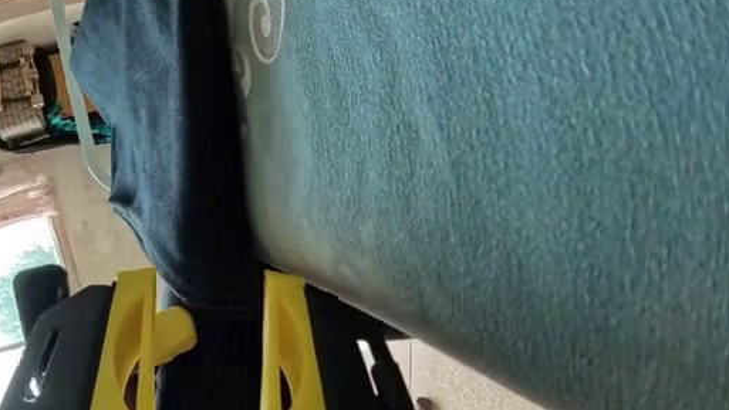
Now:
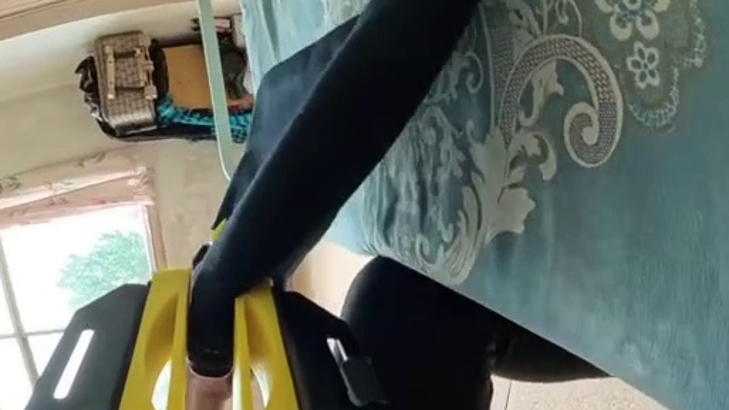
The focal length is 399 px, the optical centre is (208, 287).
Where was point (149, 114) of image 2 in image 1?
[39, 123]
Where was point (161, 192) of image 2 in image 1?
[63, 201]
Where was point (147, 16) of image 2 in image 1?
[27, 24]
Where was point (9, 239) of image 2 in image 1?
out of view
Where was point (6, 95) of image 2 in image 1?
out of view
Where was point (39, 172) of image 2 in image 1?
out of view
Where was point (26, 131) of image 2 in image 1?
out of view
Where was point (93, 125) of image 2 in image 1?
out of view
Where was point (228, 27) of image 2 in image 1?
hidden
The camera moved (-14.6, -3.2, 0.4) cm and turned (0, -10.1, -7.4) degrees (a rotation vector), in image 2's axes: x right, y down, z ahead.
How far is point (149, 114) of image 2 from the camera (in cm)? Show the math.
Match in image 1: (39, 123)
Lens distortion: too large to triangulate
Depth by eye ≈ 262.5 cm
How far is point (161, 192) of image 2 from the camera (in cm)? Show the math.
Match in image 1: (63, 201)
Lens distortion: too large to triangulate
Depth by eye ≈ 367.6 cm
